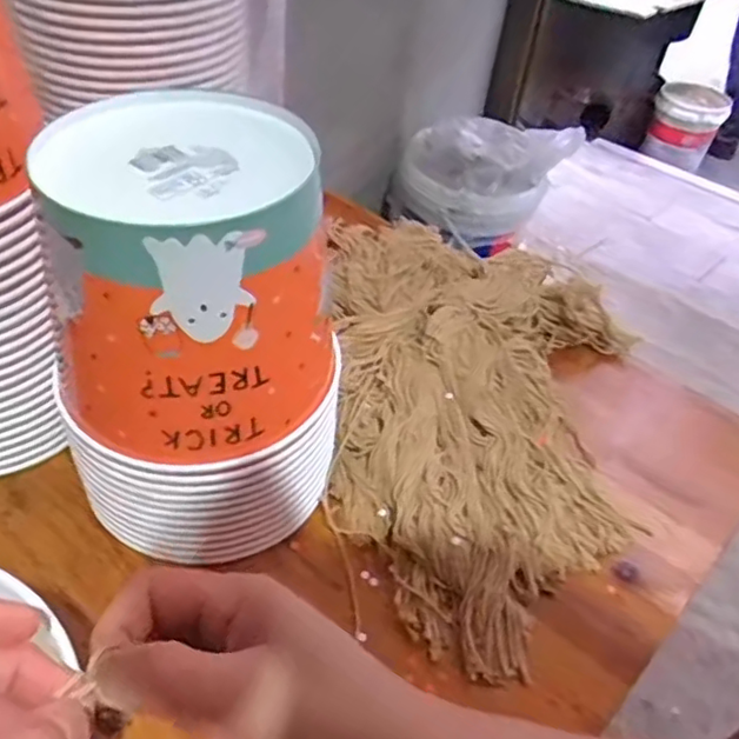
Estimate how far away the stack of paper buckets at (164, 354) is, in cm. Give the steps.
Endpoints: (163, 92), (228, 562)
Real size ≈ 26.4 cm
Apparent size = √((228 − 163)² + (562 − 92)²) = 474 px
Focal length ≈ 690 px
Depth = focal length × real size / apparent size = 690 × 26.4 / 474 = 38.4 cm
